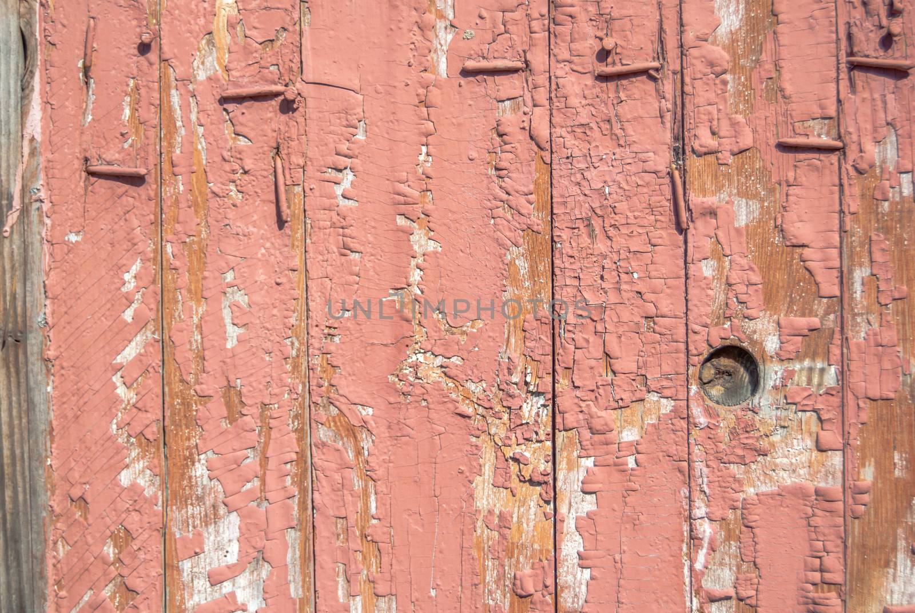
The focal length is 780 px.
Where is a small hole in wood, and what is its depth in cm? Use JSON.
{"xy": [729, 376], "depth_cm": 50.2}
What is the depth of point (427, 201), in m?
0.498
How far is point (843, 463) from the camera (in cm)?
49.5
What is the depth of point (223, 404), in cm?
49.1
